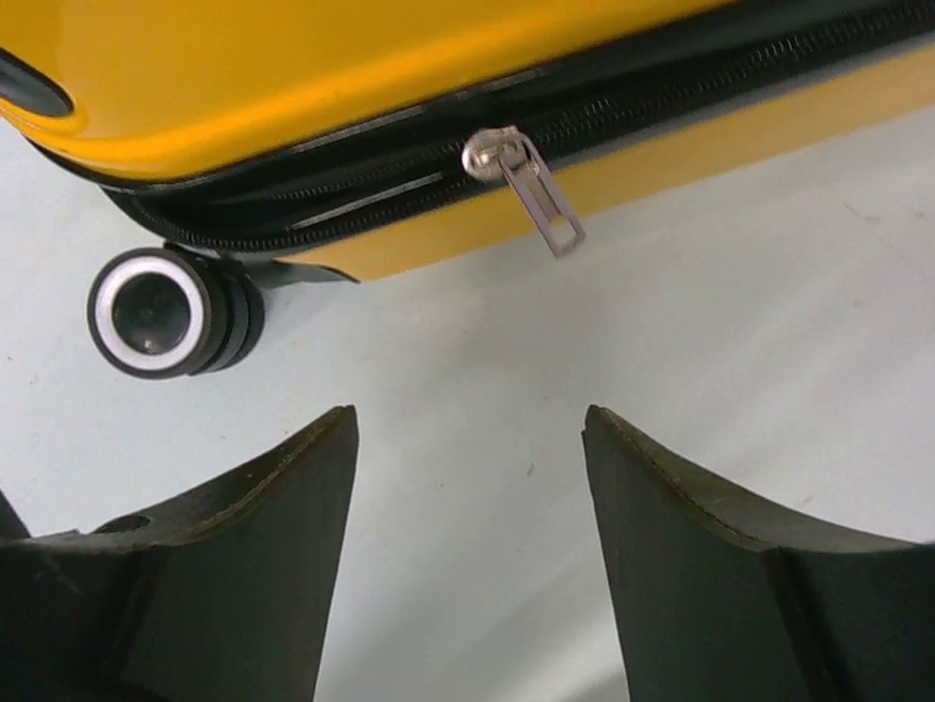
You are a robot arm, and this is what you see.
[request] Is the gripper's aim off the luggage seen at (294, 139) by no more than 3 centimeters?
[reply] no
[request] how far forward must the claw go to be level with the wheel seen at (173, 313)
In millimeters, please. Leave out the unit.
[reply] 80
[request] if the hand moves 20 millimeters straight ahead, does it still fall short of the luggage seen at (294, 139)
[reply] yes
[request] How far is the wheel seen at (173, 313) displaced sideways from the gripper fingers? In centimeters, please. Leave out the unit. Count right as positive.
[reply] -12.4
